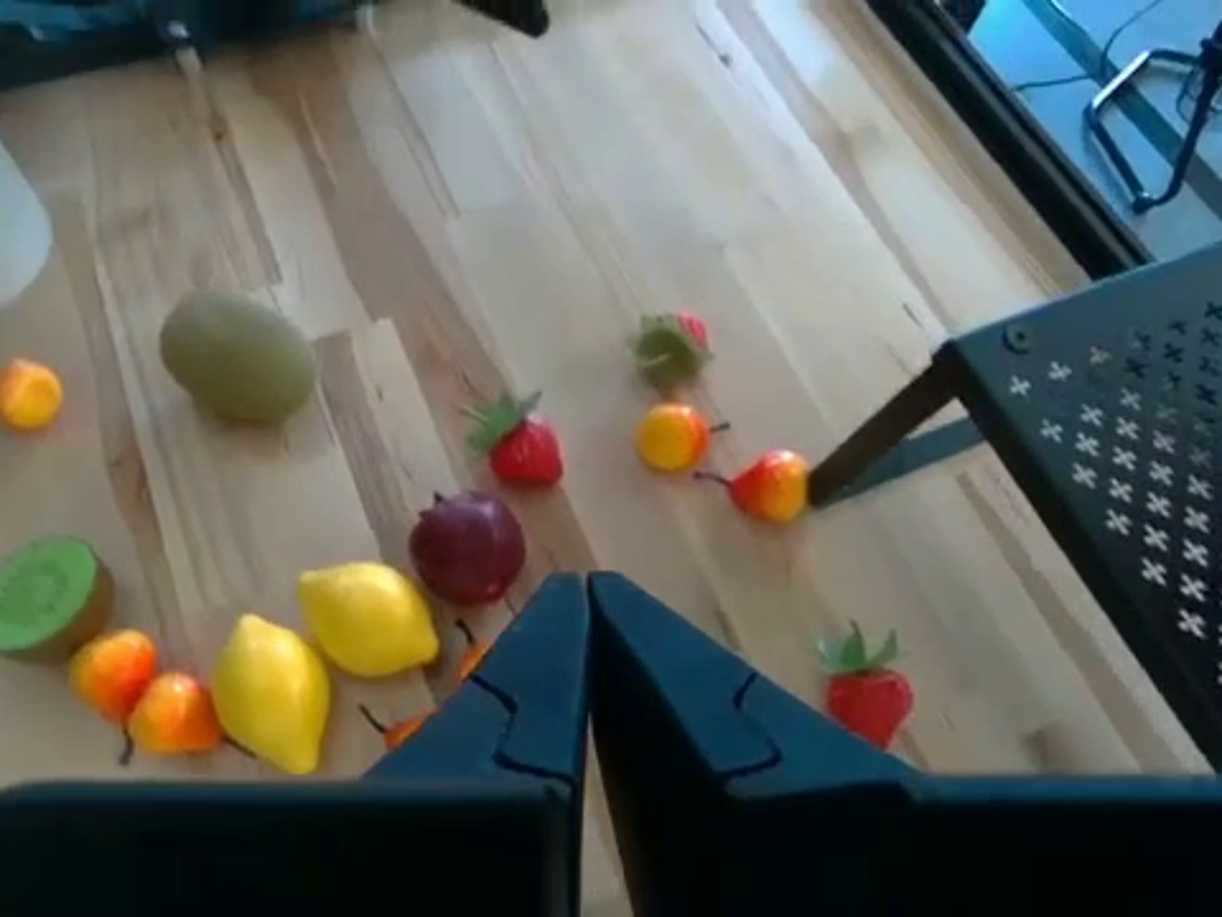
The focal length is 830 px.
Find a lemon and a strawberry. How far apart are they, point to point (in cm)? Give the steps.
Lemon: pixel (362, 599), depth ≈ 32.1 cm
Strawberry: pixel (871, 696), depth ≈ 32.5 cm
Gap across the image ≈ 20.4 cm
Depth gap = 32.5 − 32.1 = 0.4 cm
Straight-line distance = √(gap across the image² + depth gap²) = √(20.4² + 0.4²) = 20.4 cm
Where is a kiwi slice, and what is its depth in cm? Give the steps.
Position in the image: (39, 610)
Edges: (42, 538), (42, 658)
Apparent size = 658 − 538 = 120 px
True size ≈ 4.8 cm
Depth = focal length × true size ÷ apparent size = 830 × 4.8 ÷ 120 = 33.2 cm
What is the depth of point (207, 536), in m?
0.37
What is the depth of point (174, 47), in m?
0.47
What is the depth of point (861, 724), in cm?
32.6
